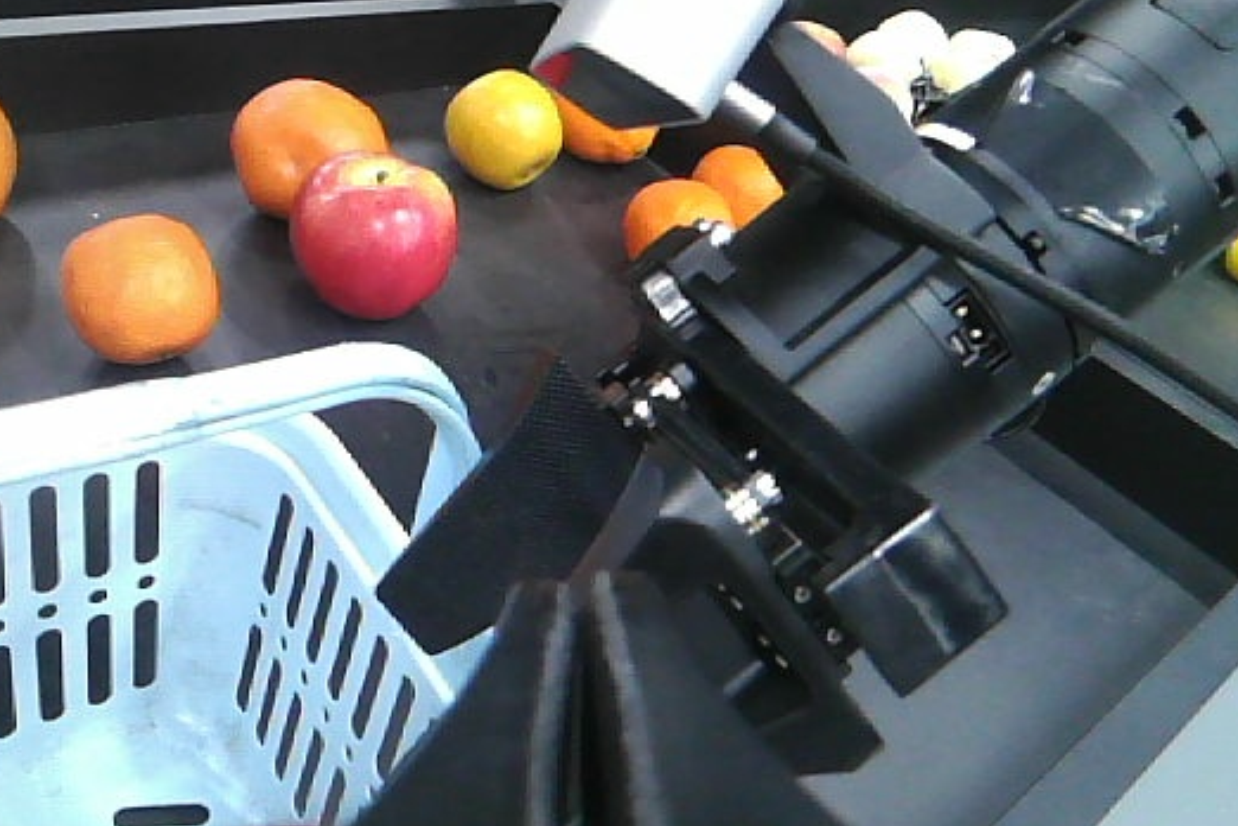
To be at the basket handle, must the orange at <138, 271> go farther from the camera or closer to it?
Answer: closer
In this photo, which way must the basket handle travel vertically to reach the orange at <138, 271>: up or down?
Answer: up
Which is it for the red apple to reach the basket handle: farther from the camera, or closer to it?
Answer: closer
Measured against the red apple, does the orange at <138, 271> sit left or right in the frame?
Answer: left
Does the red apple measure less than 0.038m in width?
Answer: No
On screen, must the red apple move down or up to reach the basket handle?
Answer: down
